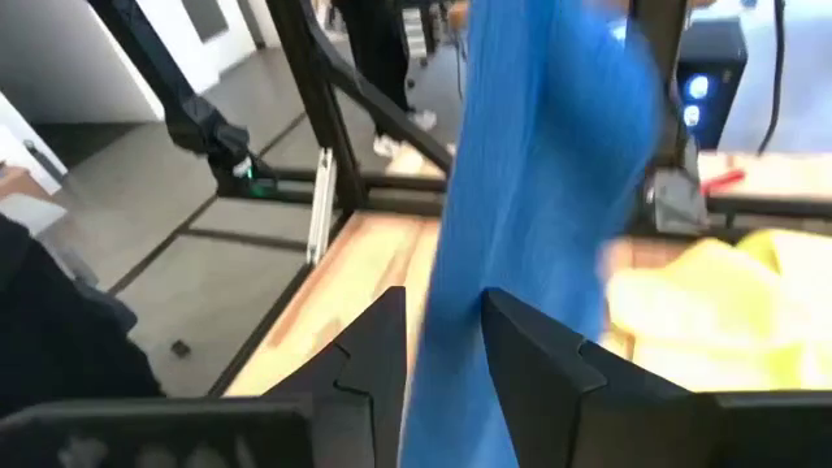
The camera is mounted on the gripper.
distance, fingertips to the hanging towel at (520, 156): 4 centimeters
